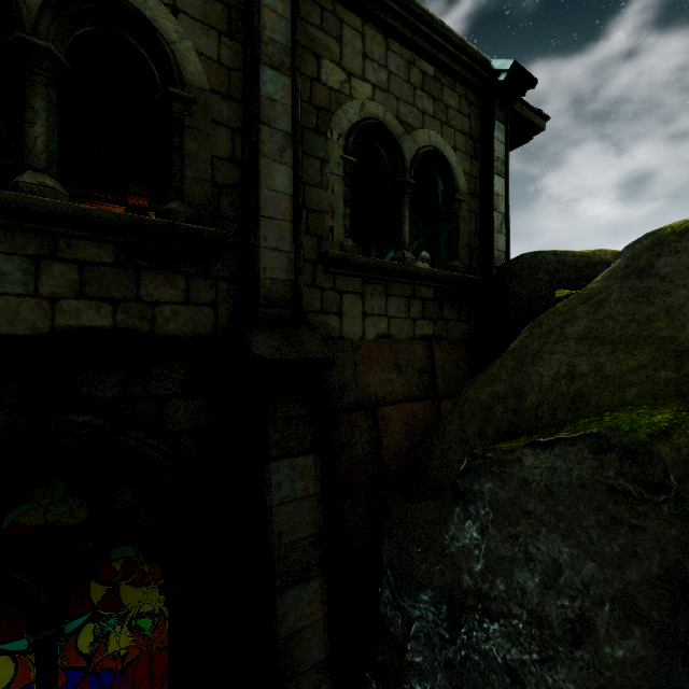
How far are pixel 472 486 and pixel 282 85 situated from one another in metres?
4.26

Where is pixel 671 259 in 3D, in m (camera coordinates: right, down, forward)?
(2.65, -0.69, 2.79)

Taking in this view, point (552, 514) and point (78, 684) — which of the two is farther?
point (78, 684)

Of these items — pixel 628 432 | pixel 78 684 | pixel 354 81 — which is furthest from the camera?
pixel 78 684

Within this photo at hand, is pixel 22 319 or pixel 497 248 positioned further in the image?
pixel 497 248

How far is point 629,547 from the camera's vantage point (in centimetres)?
208

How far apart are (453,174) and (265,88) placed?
3030 millimetres

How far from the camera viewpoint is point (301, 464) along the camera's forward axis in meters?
3.20

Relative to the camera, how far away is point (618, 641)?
203cm

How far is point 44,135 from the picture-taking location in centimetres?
262

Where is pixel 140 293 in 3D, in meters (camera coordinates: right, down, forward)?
(-1.73, -0.43, 2.93)

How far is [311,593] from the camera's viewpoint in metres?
3.11

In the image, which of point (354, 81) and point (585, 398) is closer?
point (585, 398)

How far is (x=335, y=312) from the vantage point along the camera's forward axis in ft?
13.2

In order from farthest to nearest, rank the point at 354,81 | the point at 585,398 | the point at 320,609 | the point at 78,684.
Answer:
the point at 78,684 → the point at 354,81 → the point at 320,609 → the point at 585,398

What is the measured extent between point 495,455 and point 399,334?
2.12 metres

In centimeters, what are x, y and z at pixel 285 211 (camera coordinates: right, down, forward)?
(-60, -136, 352)

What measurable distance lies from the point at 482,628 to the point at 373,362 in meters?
2.67

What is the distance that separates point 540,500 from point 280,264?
301cm

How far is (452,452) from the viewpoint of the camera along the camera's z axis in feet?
12.7

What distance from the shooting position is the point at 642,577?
2008 millimetres

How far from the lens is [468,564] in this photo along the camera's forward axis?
286 centimetres

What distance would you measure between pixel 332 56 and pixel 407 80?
49.0 inches
